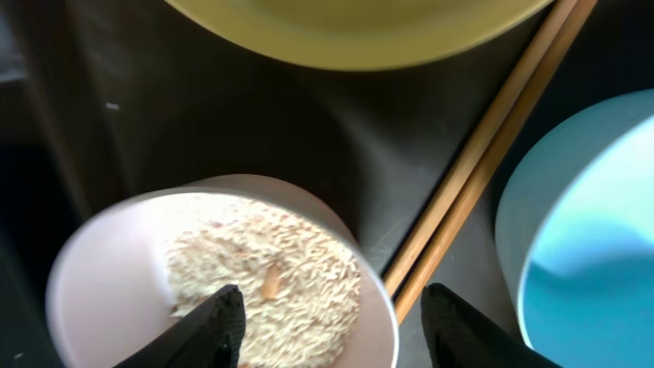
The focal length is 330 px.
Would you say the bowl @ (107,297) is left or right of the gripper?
Left!
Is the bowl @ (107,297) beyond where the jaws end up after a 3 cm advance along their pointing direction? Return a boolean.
false
